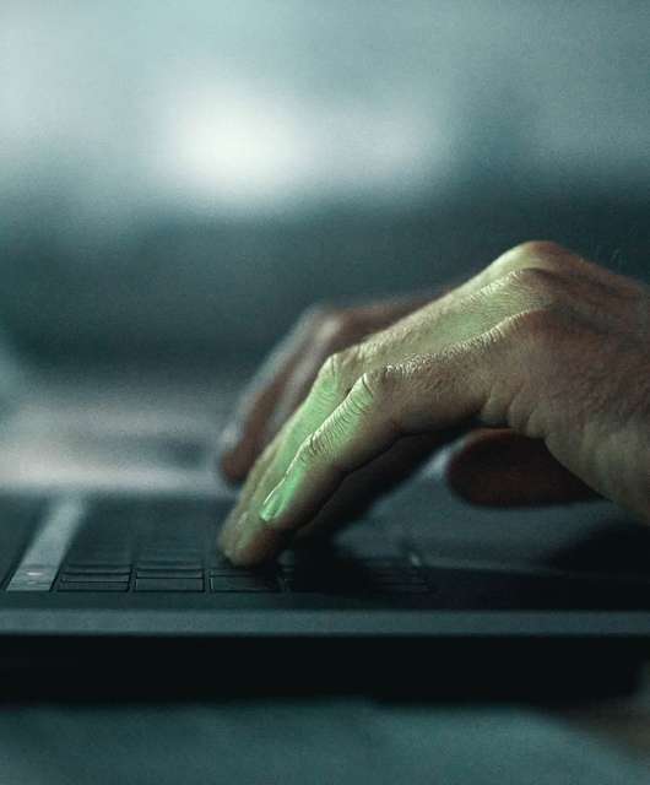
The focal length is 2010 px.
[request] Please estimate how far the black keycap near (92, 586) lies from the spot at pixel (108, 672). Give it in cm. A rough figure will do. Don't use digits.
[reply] Two centimetres.
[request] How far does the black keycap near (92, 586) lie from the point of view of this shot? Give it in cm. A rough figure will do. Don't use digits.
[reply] Forty-five centimetres.
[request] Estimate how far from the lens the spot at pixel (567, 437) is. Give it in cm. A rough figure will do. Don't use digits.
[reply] Forty-seven centimetres.
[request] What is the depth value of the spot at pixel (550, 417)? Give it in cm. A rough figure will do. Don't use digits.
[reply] Forty-seven centimetres.
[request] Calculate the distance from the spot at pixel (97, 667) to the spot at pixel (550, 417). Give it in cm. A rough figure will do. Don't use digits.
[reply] Twelve centimetres.
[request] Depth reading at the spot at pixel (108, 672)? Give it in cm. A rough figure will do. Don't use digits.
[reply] Forty-four centimetres.
